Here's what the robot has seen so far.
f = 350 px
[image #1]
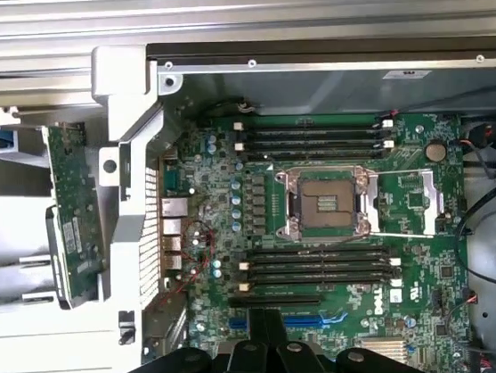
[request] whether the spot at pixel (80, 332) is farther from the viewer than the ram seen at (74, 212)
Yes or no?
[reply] yes
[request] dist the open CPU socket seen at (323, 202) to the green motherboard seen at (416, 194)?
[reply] 9.7 cm
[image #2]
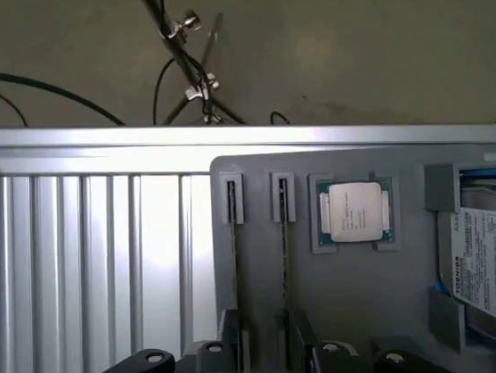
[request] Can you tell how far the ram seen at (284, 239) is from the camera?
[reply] 25.8 cm
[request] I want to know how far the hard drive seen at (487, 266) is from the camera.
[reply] 20.9 cm
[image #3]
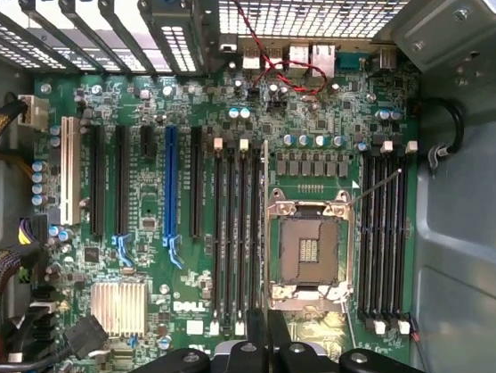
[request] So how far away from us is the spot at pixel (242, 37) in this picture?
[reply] 25.7 cm
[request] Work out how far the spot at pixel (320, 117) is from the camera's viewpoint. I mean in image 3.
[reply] 29.7 cm
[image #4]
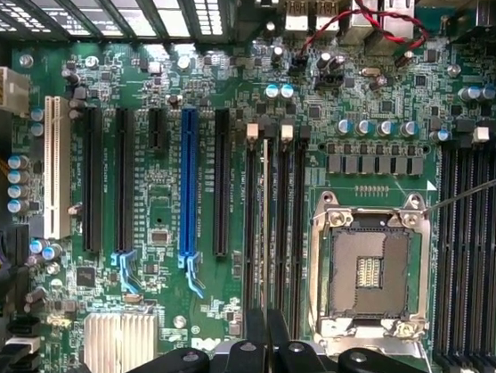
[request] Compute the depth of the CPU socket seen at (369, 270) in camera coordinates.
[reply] 22.7 cm
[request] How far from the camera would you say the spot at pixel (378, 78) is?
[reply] 21.3 cm
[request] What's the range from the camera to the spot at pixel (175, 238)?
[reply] 22.4 cm
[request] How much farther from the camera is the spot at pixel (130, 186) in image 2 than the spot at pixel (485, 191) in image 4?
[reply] 5.2 cm
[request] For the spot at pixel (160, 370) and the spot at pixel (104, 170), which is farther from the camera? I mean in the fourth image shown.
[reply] the spot at pixel (104, 170)
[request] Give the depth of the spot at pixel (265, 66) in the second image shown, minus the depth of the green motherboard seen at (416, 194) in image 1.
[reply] 76.7 cm
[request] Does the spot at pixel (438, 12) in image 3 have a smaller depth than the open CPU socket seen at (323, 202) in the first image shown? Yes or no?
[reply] yes
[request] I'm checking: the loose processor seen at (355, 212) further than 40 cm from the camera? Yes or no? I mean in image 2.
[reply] no
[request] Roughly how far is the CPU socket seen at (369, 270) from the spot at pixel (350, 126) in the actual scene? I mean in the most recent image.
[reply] 9.3 cm
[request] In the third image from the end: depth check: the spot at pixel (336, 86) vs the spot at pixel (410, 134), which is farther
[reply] the spot at pixel (336, 86)
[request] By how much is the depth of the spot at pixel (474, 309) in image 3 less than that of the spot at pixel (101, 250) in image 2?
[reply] 4.4 cm
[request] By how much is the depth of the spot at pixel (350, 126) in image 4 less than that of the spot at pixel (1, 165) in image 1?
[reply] 4.9 cm
